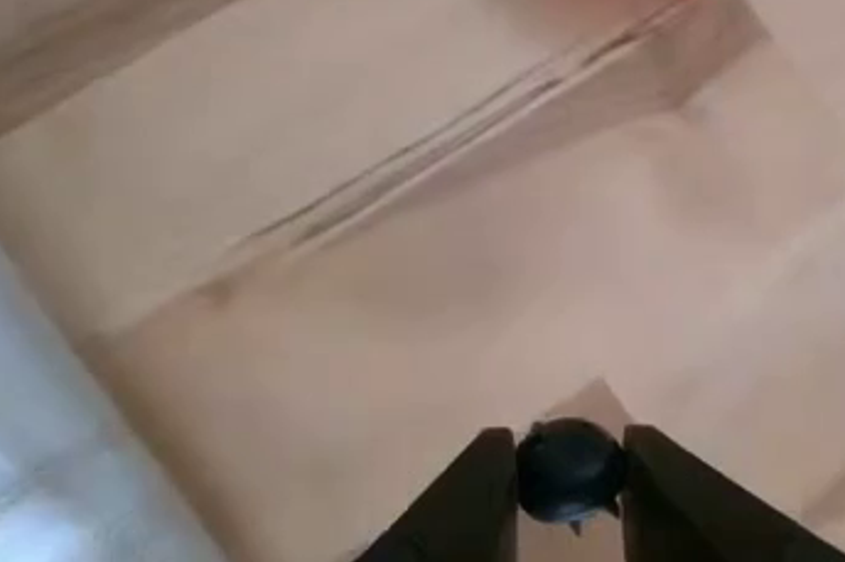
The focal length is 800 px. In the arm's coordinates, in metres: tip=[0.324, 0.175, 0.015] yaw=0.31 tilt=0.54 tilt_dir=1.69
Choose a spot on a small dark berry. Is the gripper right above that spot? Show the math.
Small dark berry: pixel (566, 472)
Where the gripper would land: (579, 460)
Gap right in the image ≈ -0.003 m
Gap up in the image ≈ -0.001 m
Image right, in the arm's axes = (cos(yaw), sin(yaw)) = (cos(0.31), sin(0.31)) = (0.952, 0.305)
Image up, in the arm's axes = (-sin(yaw), cos(yaw)) = (-0.305, 0.952)
Move = gap right × image right + gap up × image up = -0.003 × (0.952, 0.305) + (-0.001) × (-0.305, 0.952) = (-0.003, -0.002) m
Goal = tip + move = (0.324, 0.175) + (-0.003, -0.002) = (0.321, 0.173) m
Length of the move = √((-0.003)² + (-0.002)²) = 0.004 m
Lined up (within 0.02 m)? 0.004 < 0.02, so yes
